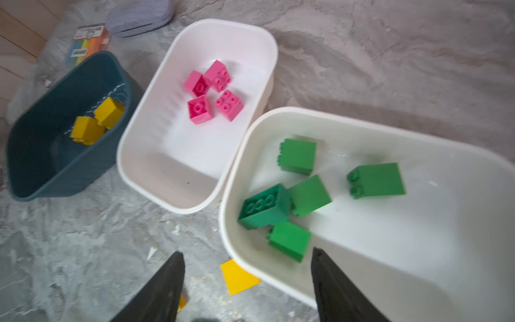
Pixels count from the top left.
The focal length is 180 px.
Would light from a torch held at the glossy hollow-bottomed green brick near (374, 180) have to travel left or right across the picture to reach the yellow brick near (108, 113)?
left

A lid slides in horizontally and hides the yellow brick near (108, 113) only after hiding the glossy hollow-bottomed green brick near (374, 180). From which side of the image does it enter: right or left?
right

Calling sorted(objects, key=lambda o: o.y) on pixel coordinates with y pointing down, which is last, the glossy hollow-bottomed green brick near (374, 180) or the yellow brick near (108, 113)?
the glossy hollow-bottomed green brick

